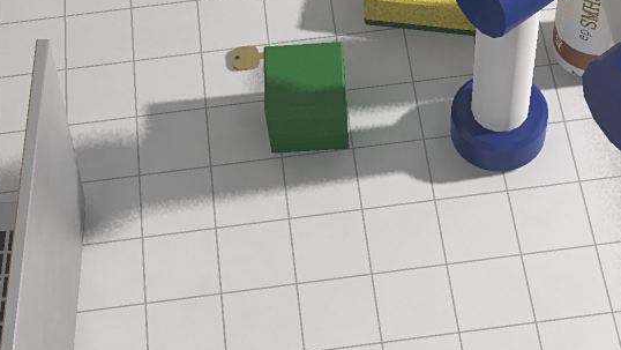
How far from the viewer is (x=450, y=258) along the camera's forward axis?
0.98 m

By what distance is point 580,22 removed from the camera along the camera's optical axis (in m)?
0.99

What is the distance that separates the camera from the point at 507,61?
3.012 feet

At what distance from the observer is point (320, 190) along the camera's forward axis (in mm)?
1015

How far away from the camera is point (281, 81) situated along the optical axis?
3.273ft

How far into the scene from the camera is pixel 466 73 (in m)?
1.06

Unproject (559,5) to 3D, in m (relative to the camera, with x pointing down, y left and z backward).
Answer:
(-0.127, -0.186, -1.011)

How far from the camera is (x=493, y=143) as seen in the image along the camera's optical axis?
98.5 cm

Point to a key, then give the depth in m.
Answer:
(246, 58), 1.080 m

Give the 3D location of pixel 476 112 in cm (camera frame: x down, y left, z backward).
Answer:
(-4.6, -12.1, -98.9)

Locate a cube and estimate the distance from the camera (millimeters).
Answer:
(305, 97), 988 millimeters

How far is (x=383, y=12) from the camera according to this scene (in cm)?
107.5
